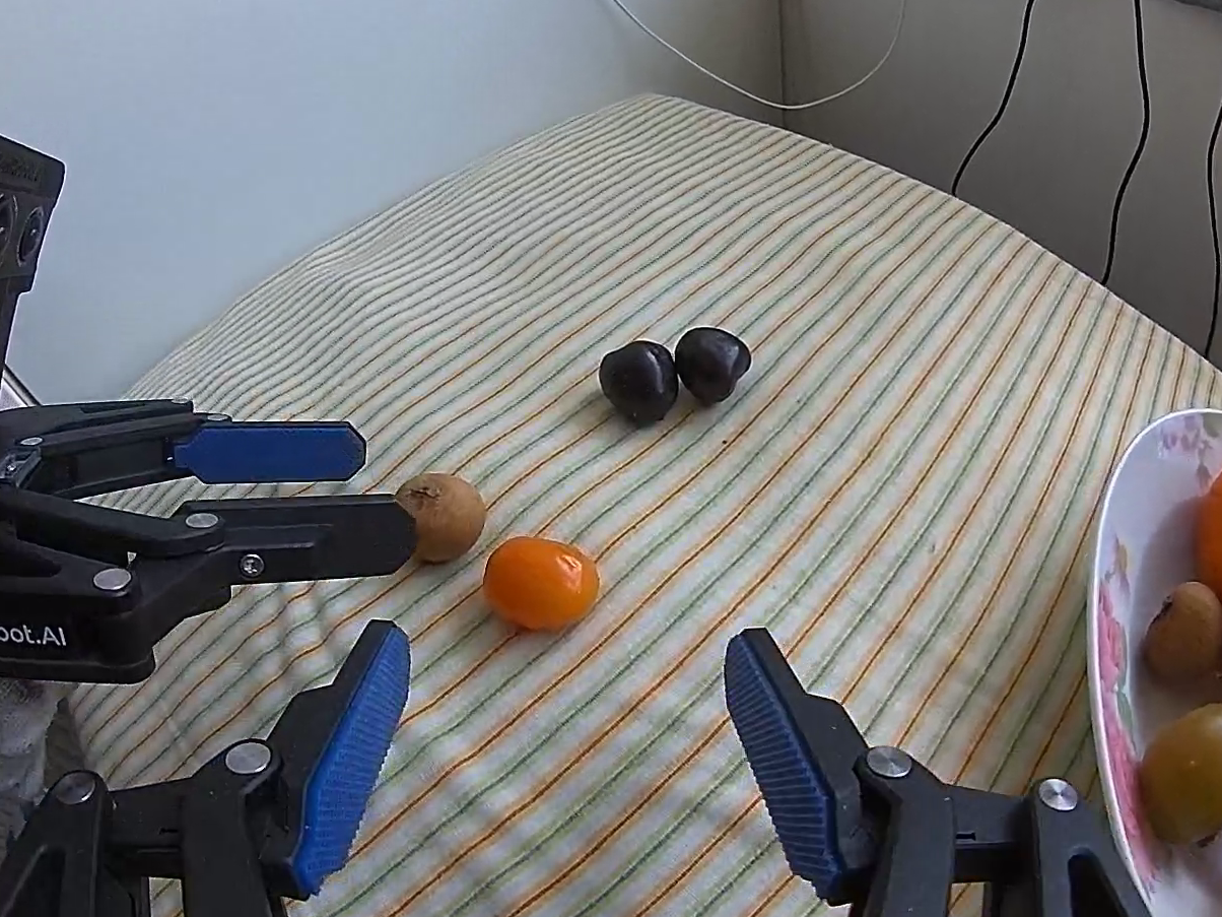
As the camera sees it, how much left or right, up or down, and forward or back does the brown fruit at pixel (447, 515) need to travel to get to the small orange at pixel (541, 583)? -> 0.026 m right / 0.016 m down / 0.016 m back
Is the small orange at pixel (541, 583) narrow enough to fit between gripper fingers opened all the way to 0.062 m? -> yep
